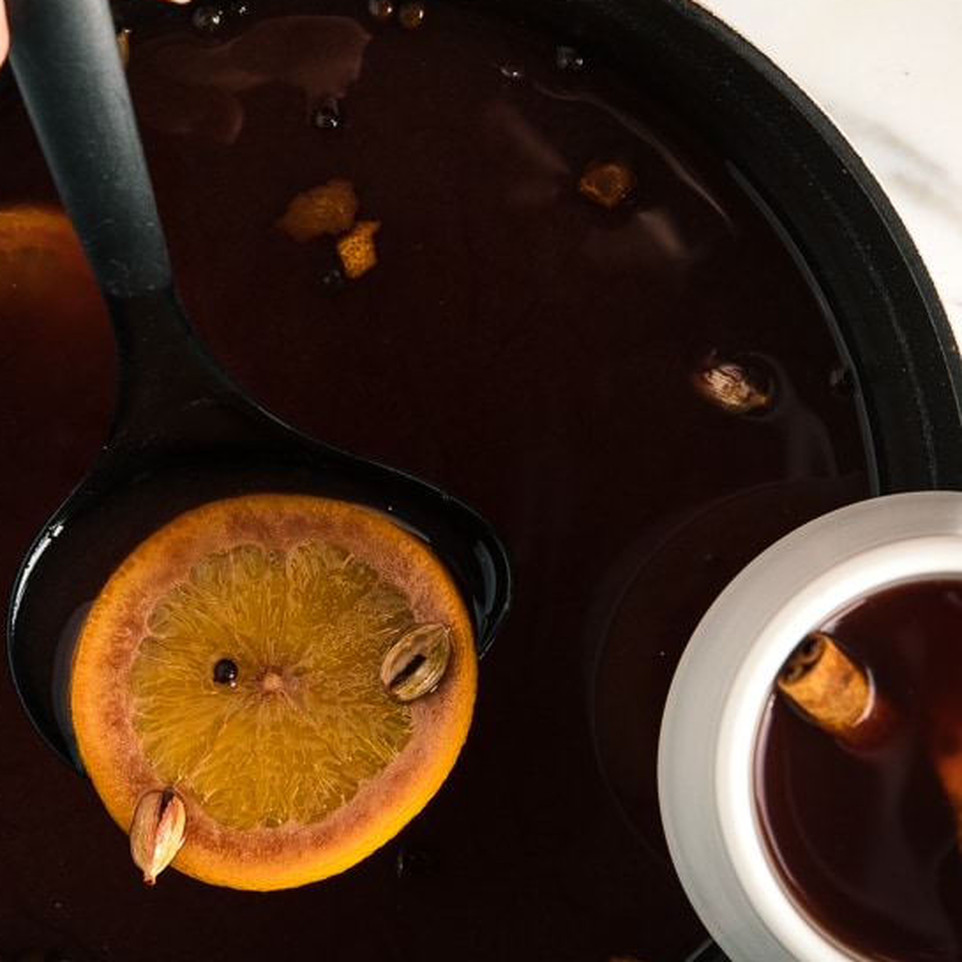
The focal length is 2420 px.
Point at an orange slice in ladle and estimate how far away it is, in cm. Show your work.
Pixel: (274, 687)
Endpoints: (105, 802), (442, 569)
Apparent size = √((442 - 105)² + (802 - 569)²) = 410 px
True size ≈ 7.8 cm
Distance = focal length × true size / apparent size = 2420 × 7.8 / 410 = 46.0 cm
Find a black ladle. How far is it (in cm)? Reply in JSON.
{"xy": [142, 300], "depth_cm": 43.6}
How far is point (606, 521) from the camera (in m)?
0.48
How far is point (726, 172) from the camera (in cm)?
48.4
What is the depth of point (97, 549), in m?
0.47
